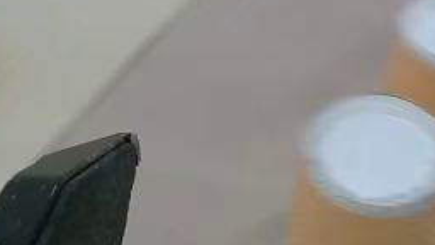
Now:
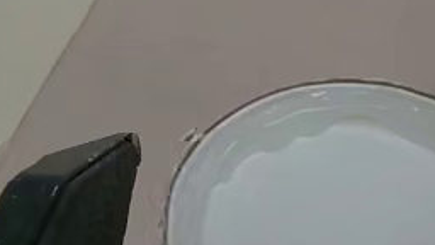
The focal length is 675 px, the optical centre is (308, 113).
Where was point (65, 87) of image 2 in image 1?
out of view
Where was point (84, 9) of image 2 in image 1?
out of view
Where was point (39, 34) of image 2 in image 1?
out of view
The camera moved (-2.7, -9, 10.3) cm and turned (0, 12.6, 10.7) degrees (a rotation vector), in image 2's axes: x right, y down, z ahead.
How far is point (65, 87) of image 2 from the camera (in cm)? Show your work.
In image 1: out of view, so can't triangulate
Depth by eye: about 35.4 cm
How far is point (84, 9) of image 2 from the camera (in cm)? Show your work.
In image 1: out of view, so can't triangulate
Depth by eye: about 40.1 cm
